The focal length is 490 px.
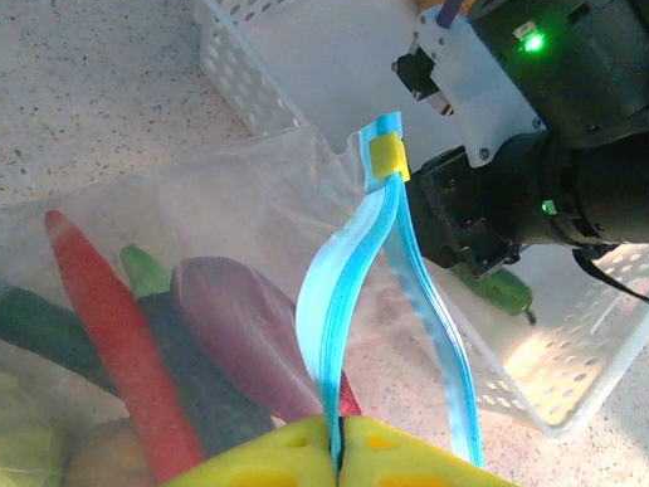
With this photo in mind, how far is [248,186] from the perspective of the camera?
1.064ft

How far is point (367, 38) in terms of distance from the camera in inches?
15.13

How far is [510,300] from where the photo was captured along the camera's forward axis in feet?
1.179

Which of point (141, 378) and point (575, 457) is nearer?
point (141, 378)

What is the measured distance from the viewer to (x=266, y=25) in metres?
0.357

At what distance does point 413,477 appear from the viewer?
6.9 centimetres

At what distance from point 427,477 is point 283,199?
26.7 cm

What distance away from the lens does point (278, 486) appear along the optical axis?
0.070 metres

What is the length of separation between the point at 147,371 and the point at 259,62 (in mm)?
164

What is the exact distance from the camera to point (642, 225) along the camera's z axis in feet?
0.602

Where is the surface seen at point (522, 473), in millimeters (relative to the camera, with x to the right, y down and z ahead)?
(146, 169, 349)

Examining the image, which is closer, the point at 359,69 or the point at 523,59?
the point at 523,59

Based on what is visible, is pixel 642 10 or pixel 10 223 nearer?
pixel 642 10

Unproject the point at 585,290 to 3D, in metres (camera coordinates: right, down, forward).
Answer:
(0.217, 0.039, 0.400)

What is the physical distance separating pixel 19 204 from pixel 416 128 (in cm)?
27.4

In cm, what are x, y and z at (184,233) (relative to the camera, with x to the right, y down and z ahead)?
(-8.8, -0.6, 30.8)

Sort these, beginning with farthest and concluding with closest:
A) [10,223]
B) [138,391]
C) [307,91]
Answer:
1. [307,91]
2. [10,223]
3. [138,391]

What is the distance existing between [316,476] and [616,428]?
16.32 inches

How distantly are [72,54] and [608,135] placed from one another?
0.306 meters

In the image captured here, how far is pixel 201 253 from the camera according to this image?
0.306 metres

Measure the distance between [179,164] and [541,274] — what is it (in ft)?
0.946

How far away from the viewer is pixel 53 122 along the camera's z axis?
30.0cm

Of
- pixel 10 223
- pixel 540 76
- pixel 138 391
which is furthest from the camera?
pixel 10 223
